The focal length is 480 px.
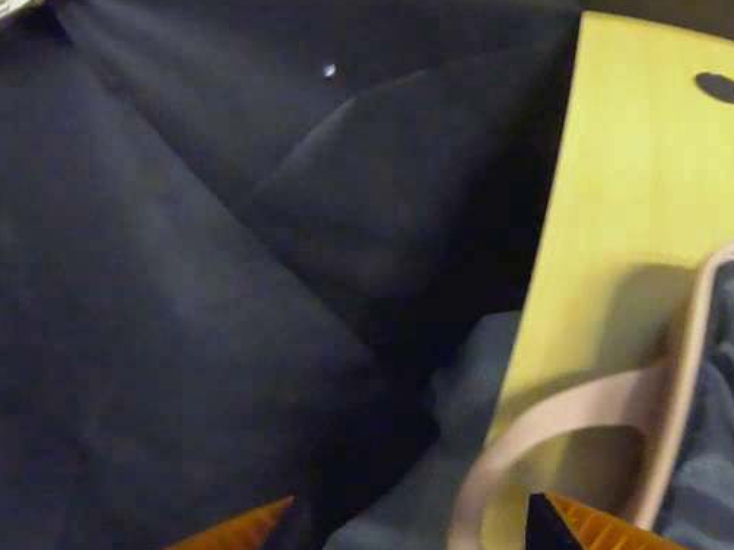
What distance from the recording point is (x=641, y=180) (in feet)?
0.54

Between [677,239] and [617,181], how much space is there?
3.8 centimetres

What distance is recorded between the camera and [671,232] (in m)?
0.15

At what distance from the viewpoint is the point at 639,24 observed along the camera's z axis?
0.781ft

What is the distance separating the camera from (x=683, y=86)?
19.3cm

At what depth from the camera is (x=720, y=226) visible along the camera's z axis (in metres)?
0.14

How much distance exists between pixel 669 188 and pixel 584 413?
11.7cm

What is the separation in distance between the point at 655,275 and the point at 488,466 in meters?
0.10

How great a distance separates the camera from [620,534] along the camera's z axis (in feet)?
0.27

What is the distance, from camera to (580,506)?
3.81 inches

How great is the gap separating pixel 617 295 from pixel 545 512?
0.09 m

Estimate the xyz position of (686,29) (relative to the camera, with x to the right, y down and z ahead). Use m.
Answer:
(0.212, -0.200, 0.227)

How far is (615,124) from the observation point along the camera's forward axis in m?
0.19

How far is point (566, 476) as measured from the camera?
11.5cm

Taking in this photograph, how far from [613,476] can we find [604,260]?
84mm

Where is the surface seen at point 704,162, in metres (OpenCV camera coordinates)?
(0.144, -0.059, 0.163)

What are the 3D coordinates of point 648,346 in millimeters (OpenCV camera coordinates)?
(89, 26, 130)
